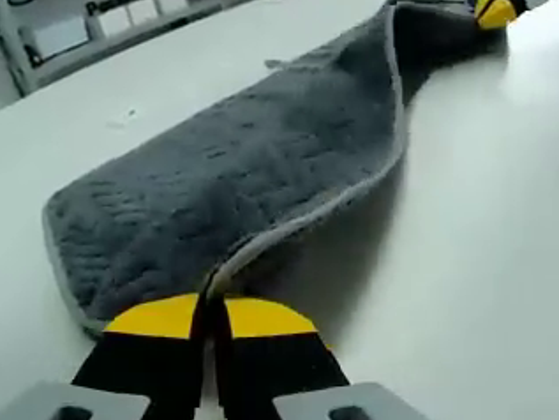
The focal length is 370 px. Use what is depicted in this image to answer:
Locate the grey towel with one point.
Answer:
(253, 159)

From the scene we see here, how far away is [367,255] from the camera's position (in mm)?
195

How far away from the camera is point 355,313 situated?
0.552 ft

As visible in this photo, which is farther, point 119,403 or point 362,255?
point 362,255

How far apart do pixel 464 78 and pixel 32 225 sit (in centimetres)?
43.9

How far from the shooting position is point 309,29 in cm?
65.1

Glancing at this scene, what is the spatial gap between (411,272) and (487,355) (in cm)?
6.1

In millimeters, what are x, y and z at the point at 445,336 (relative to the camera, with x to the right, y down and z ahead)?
(73, 57, 146)

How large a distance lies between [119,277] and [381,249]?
0.463ft

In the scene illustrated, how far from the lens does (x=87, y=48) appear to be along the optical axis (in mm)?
1899

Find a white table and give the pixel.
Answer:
[552,239]

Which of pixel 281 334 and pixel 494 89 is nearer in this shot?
pixel 281 334

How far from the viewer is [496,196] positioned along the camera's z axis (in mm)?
202

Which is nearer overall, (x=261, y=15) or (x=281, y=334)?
(x=281, y=334)

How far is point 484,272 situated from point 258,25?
2.629ft

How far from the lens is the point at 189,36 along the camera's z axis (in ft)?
2.942

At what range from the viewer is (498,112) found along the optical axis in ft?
0.902

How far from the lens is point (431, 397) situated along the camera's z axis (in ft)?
0.411

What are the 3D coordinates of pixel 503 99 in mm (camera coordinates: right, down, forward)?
(210, -85, 288)
